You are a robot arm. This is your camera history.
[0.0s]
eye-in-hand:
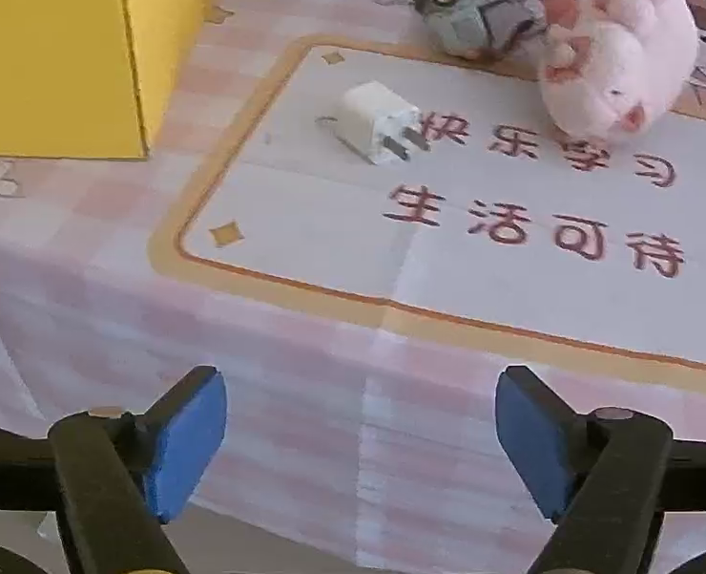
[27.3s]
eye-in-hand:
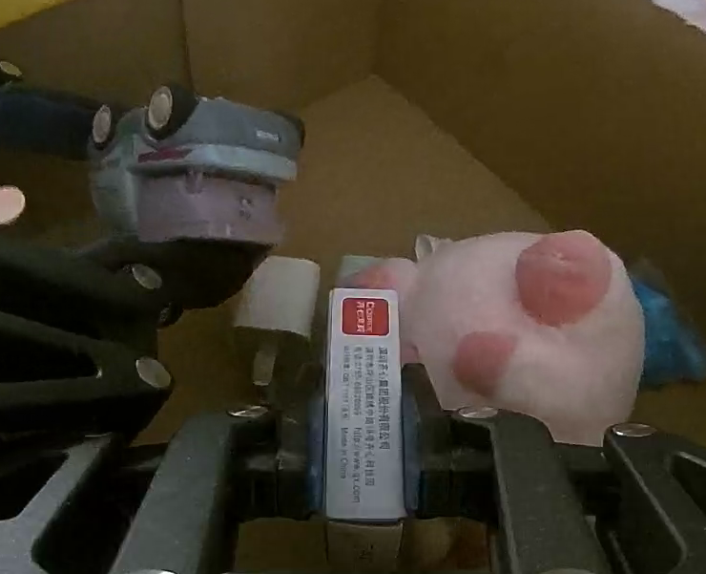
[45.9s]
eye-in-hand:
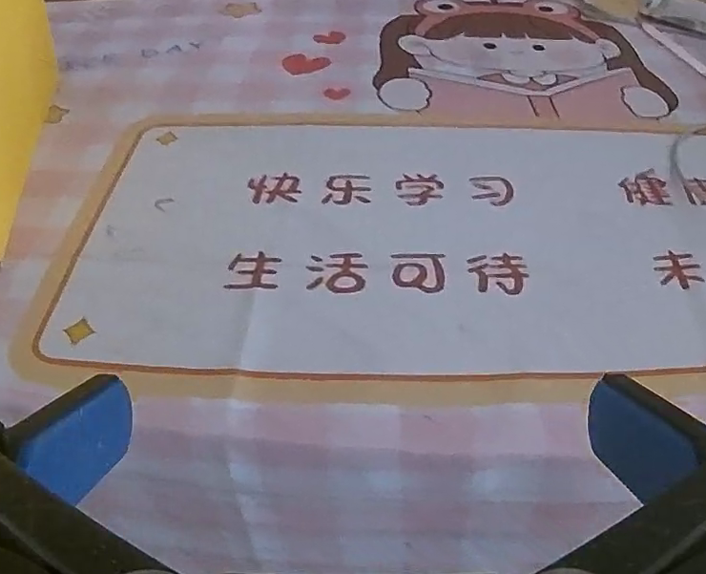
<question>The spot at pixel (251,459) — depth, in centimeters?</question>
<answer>25.4 centimetres</answer>
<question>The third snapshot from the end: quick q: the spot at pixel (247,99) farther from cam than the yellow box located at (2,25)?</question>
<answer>Yep</answer>
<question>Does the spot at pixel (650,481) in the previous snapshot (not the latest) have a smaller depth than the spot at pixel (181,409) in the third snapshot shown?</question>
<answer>Yep</answer>
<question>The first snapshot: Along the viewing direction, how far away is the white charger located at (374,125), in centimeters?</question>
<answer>30.9 centimetres</answer>
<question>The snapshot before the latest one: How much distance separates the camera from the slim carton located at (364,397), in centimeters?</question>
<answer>12.1 centimetres</answer>
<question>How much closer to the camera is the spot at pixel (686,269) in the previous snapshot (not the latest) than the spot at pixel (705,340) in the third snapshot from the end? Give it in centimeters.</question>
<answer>3.9 centimetres</answer>
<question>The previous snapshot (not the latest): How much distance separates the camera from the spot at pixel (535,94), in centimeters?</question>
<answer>24.0 centimetres</answer>
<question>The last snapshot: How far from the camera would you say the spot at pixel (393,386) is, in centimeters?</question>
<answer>26.7 centimetres</answer>
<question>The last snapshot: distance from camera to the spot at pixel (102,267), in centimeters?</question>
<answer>31.6 centimetres</answer>
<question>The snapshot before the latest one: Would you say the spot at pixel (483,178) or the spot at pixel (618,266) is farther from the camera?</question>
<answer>The spot at pixel (483,178)</answer>
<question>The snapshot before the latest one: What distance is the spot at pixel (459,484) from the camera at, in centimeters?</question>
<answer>9.5 centimetres</answer>
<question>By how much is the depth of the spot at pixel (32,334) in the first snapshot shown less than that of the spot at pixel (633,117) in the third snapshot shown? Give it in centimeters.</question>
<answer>9.5 centimetres</answer>
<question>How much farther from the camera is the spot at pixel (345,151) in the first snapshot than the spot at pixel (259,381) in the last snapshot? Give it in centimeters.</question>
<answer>6.0 centimetres</answer>
